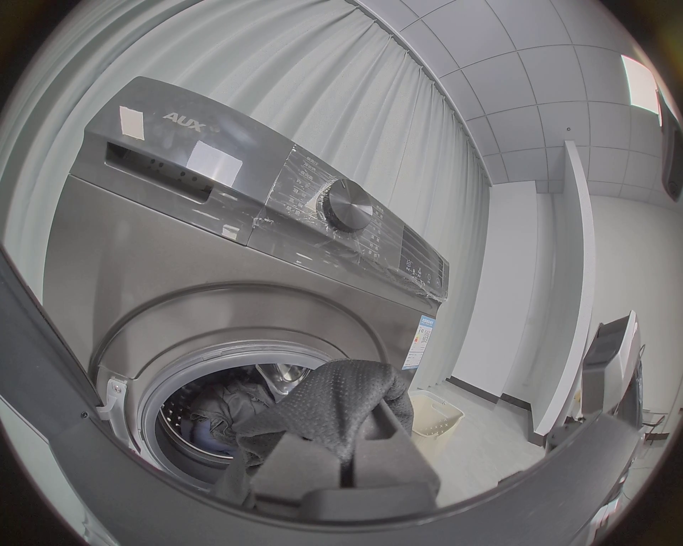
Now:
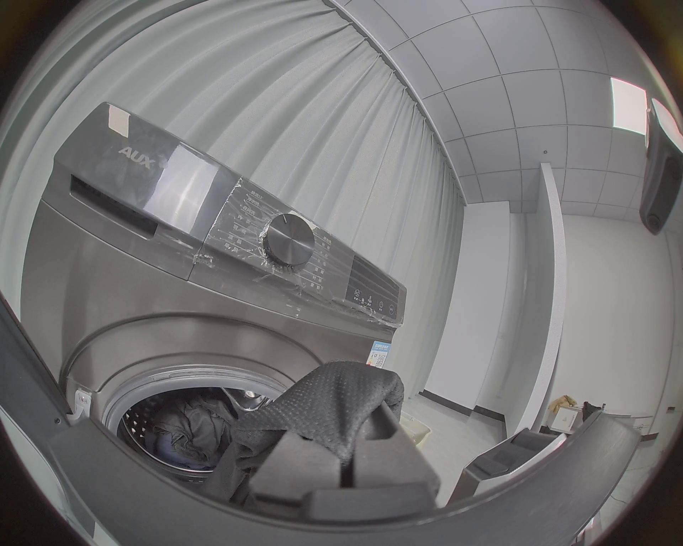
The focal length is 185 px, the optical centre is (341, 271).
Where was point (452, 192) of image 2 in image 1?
[477, 172]
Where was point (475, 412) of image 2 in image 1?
[501, 400]
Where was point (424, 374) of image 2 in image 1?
[452, 359]
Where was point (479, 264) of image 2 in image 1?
[507, 246]
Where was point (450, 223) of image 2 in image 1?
[476, 204]
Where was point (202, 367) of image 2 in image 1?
[257, 343]
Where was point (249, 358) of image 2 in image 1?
[306, 332]
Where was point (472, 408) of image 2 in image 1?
[498, 396]
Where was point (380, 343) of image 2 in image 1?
[426, 318]
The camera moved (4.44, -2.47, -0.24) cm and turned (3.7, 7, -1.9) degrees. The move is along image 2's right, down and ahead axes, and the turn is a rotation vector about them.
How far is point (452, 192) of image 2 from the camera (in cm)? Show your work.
In image 1: (477, 172)
Lens distortion: too large to triangulate
Estimated depth: about 214.2 cm
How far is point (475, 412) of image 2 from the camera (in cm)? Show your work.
In image 1: (501, 400)
Lens distortion: too large to triangulate
Estimated depth: about 151.5 cm
